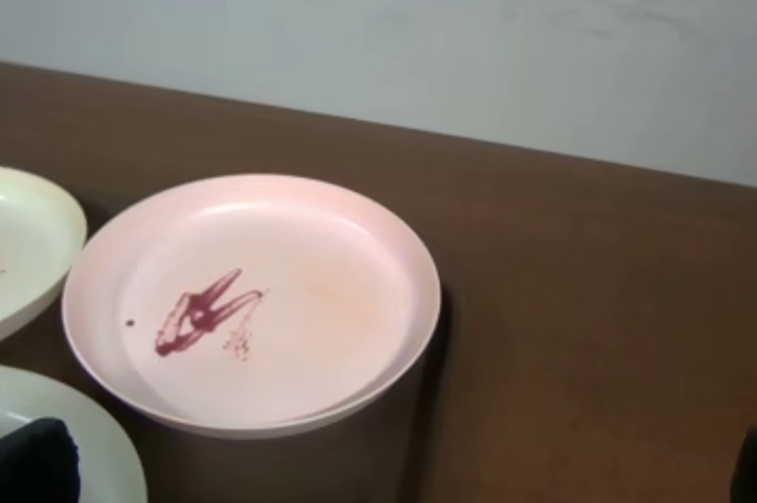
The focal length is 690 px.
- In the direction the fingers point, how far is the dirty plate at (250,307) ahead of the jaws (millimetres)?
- 238 millimetres.
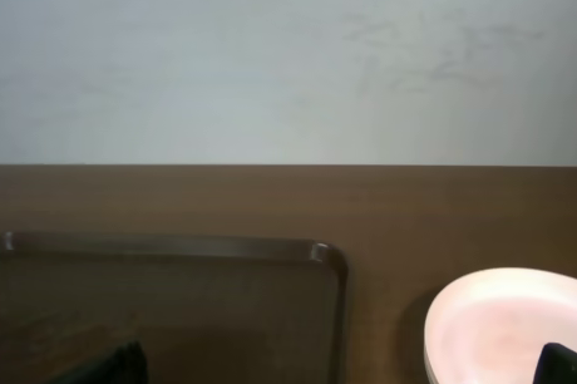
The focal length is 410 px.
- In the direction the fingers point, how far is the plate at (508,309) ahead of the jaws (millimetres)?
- 199 millimetres.
